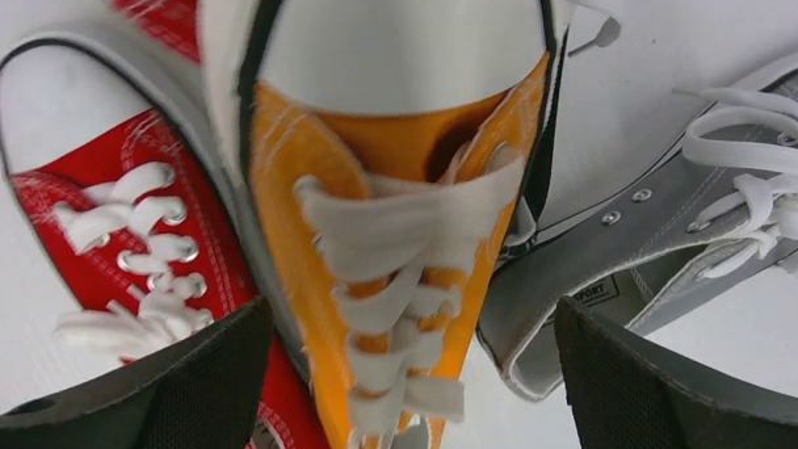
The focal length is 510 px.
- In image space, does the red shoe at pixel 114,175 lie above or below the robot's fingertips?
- above
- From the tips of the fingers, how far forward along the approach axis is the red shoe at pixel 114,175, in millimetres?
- 76 mm
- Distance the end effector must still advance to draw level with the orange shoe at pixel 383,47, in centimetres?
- 1.4 cm
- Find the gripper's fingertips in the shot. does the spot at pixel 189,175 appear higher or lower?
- higher
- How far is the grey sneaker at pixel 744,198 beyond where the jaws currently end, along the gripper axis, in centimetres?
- 5.2 cm
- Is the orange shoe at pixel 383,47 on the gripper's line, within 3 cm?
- no
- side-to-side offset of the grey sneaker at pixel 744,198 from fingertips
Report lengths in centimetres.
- 12.5 cm right
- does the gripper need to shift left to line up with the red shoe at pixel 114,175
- yes
